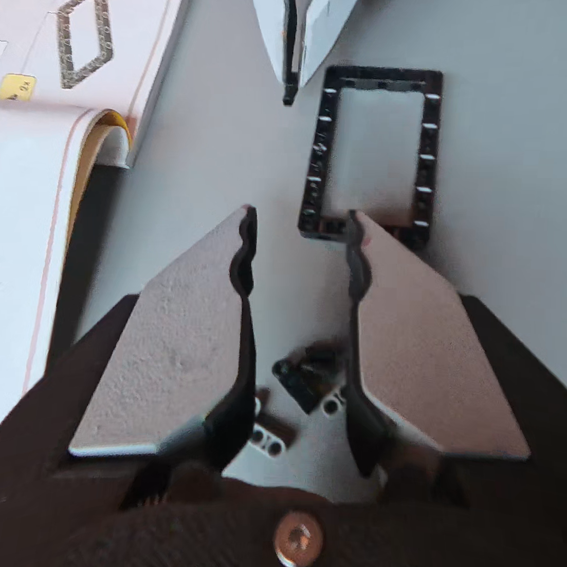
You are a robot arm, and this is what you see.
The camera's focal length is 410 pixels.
Between the spot at pixel <163, 389> and the grey table at <531, 88>, the lens is nearest to the spot at pixel <163, 389>.
Looking at the spot at pixel <131, 108> and the spot at pixel <189, 401>, the one further back is the spot at pixel <131, 108>.
The nearer to the camera, of the spot at pixel <321, 75> and the spot at pixel <522, 187>, is the spot at pixel <522, 187>.
